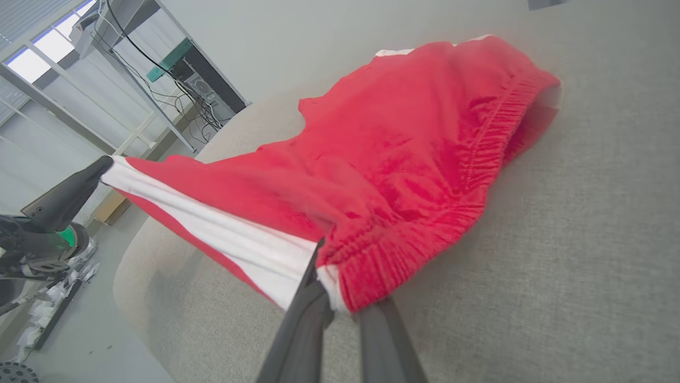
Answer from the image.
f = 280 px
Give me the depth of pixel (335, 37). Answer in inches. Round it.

29

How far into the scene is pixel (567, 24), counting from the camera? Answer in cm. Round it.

25

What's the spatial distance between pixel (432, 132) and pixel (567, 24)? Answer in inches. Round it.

7

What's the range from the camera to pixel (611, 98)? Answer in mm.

166

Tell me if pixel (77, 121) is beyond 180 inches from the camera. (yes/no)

No

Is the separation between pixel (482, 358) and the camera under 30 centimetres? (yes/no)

Yes

